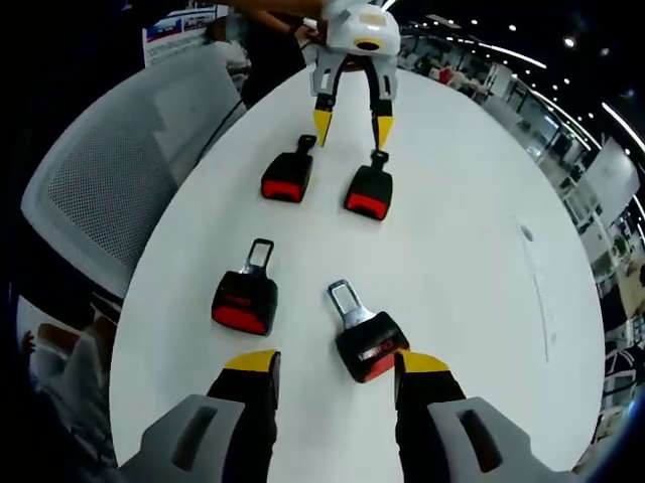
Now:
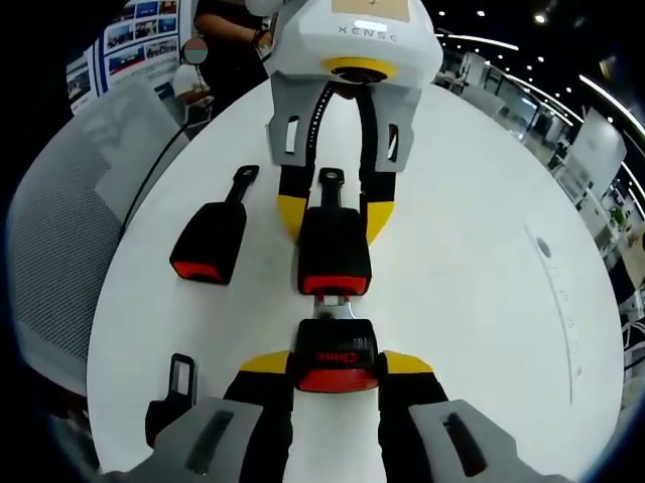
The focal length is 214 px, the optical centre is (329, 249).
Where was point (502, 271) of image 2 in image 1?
[486, 233]
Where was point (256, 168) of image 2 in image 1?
[313, 136]
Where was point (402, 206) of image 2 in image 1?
[415, 177]
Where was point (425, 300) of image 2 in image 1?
[427, 233]
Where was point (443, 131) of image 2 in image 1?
[456, 132]
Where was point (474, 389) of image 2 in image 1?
[462, 302]
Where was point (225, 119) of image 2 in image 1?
[275, 96]
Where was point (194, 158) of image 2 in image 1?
[255, 122]
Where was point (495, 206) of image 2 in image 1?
[488, 192]
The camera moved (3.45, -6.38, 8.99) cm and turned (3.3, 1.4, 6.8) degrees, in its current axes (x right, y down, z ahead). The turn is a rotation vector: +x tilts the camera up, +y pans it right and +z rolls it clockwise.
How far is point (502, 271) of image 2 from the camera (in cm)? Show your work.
Same point in image 1: (486, 233)
Lens distortion: too large to triangulate
Estimated depth ≈ 19.0 cm
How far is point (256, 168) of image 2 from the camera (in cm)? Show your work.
Same point in image 1: (313, 136)
Lens distortion: too large to triangulate
Estimated depth ≈ 23.9 cm
